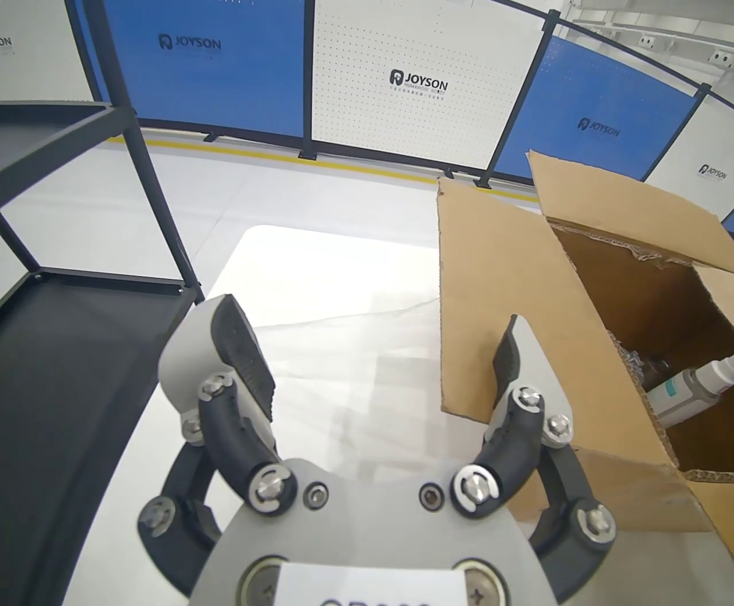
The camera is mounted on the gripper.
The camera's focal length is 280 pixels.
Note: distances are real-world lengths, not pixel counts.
Q: What is the distance between the point at (223, 107) and the point at (500, 152), measured point to point?
A: 2.15 meters.
Q: What distance separates the point at (500, 152) from the camera?
A: 2.20 meters.
Q: Could you estimate how far the point at (126, 540) is from the camera?
A: 0.18 meters.
Q: Which object has the greater depth, the point at (245, 189) or the point at (181, 125)?
A: The point at (181, 125).
